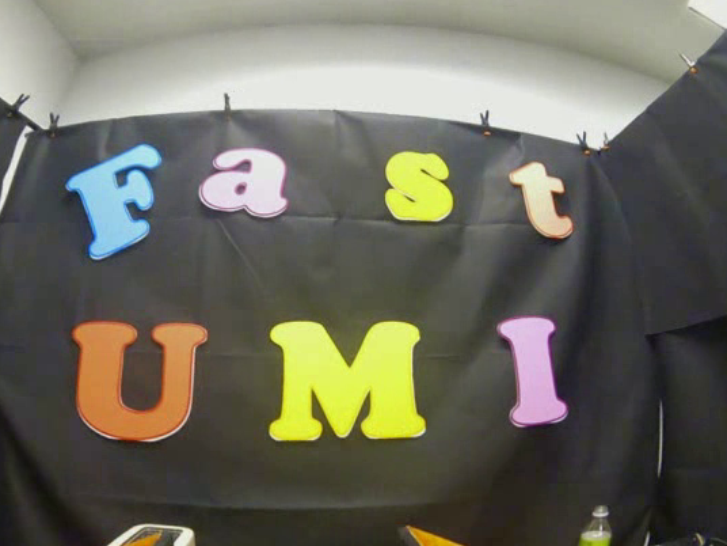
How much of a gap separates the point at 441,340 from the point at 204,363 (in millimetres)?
543

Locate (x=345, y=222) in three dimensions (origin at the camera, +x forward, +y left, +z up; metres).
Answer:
(1.089, 0.043, 0.147)

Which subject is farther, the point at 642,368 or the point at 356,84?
the point at 356,84

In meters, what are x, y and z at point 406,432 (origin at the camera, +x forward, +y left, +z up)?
(0.884, -0.102, -0.388)

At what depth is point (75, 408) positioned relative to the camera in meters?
0.75

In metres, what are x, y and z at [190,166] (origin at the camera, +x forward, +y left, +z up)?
(1.067, 0.444, 0.340)

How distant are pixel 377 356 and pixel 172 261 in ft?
1.77

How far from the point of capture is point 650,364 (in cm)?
97.1

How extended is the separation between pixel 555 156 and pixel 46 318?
1.61 metres

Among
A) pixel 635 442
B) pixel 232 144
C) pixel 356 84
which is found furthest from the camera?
pixel 356 84

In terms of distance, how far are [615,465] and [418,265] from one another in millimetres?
757

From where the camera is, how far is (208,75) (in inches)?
66.19

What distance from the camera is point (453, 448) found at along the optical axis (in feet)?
2.86

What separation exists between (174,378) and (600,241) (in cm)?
124.7

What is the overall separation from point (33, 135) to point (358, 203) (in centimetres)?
101.2

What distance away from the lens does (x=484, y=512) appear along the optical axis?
80.6 cm

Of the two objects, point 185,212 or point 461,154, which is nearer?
point 185,212

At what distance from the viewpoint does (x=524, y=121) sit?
59.50 inches

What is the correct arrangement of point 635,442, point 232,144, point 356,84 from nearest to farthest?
1. point 635,442
2. point 232,144
3. point 356,84

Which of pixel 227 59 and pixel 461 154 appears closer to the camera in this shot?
pixel 461 154

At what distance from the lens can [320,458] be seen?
32.68 inches

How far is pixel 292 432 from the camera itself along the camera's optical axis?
33.30 inches

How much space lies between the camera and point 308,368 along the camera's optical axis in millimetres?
909
